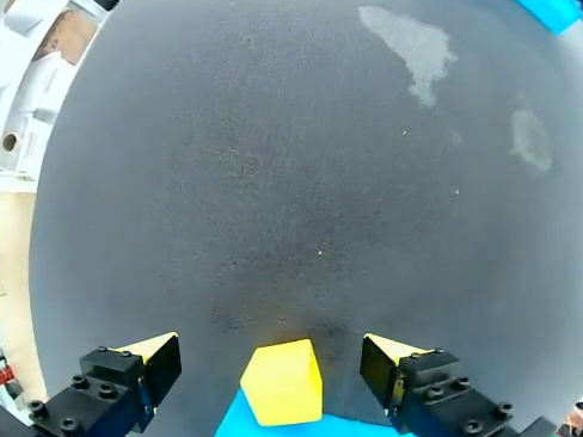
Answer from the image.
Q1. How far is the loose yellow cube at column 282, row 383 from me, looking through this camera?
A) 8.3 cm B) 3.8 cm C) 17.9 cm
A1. A

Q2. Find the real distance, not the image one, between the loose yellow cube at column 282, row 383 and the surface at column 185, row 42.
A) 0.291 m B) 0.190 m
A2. B

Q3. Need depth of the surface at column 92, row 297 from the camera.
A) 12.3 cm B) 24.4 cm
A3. A

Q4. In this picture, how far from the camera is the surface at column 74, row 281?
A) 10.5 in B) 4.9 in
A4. B

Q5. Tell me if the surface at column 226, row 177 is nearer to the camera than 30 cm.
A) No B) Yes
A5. B

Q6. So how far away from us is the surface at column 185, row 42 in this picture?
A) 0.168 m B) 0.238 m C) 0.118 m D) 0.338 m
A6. C

